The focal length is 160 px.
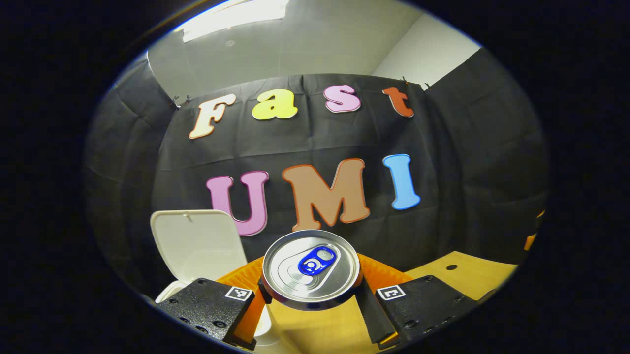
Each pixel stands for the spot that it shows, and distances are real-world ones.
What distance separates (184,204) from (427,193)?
1.172 metres

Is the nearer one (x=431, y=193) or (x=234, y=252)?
(x=234, y=252)

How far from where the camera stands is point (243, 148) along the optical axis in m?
0.634

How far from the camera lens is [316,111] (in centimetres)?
69.1

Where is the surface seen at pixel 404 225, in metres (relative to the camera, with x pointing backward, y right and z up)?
(-0.577, 0.393, -0.238)

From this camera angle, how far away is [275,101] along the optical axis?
0.705 m

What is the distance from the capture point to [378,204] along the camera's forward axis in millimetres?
608

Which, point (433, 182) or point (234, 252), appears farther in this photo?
point (433, 182)

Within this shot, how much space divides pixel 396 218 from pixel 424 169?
29.5 centimetres

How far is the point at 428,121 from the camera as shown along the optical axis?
0.624m

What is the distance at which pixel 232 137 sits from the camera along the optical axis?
2.116 ft

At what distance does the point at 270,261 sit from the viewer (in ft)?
0.324

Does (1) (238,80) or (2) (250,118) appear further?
(1) (238,80)

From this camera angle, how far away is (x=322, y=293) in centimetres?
7.7

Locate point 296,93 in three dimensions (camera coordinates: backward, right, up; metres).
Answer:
(-0.716, -0.103, 0.521)

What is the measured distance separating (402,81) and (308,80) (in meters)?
0.609

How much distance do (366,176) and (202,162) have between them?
76.3 cm
